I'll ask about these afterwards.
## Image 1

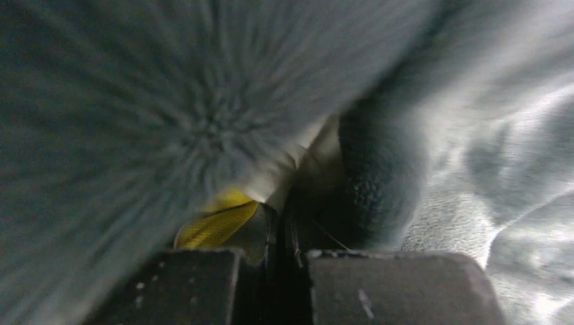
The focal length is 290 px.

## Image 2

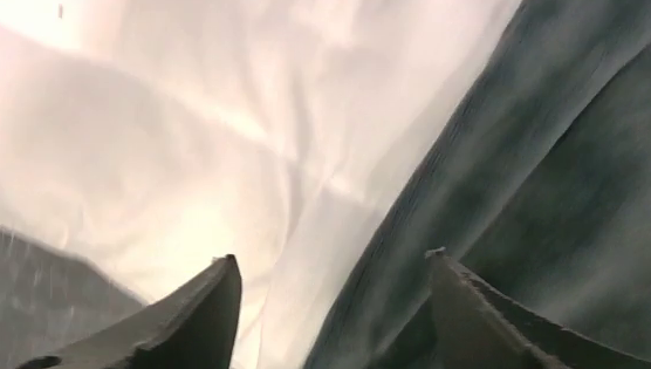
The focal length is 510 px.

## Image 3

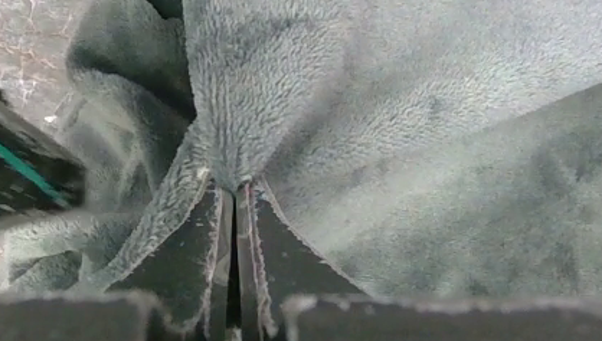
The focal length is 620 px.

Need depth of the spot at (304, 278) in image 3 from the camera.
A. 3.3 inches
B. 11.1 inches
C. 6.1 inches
A
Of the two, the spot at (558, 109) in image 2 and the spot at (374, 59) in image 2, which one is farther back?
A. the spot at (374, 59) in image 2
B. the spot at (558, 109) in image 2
A
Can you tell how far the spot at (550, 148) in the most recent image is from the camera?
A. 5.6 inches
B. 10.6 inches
B
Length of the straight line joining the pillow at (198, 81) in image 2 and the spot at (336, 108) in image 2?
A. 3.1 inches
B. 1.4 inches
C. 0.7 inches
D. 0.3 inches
A
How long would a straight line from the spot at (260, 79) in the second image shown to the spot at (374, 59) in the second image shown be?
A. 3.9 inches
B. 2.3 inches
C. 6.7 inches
B
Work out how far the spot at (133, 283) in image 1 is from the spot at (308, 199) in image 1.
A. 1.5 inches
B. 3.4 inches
B
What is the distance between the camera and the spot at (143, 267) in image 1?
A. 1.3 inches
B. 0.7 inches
A
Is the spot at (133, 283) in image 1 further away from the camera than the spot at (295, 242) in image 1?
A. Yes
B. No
B
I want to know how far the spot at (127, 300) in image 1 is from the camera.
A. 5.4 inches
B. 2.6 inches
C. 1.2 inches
C
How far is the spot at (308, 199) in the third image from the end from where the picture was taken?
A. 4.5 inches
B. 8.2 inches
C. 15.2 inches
A
